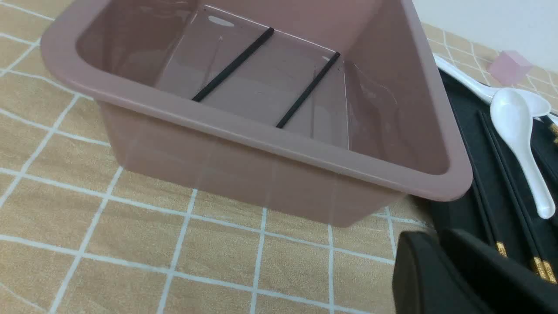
Prompt: I'd like the distance from the camera to the spot at pixel (413, 15). A rough figure will do.
Response: About 35 cm

Prompt: distance camera the spot at pixel (283, 53)
A rough figure will do.
Response: About 41 cm

Prompt: Is the spot at pixel (101, 43) at a shallower depth than the spot at pixel (227, 120)?
Response: No

Prompt: distance the spot at pixel (365, 163) and the spot at pixel (101, 43)
A rough figure will do.
Response: About 15 cm

Prompt: Tell me whether the spot at pixel (461, 146) is closer to the camera than the spot at pixel (201, 135).
Response: No

Prompt: Tell me the distance from the viewpoint to the spot at pixel (365, 163). A rough figure will do.
Response: About 19 cm

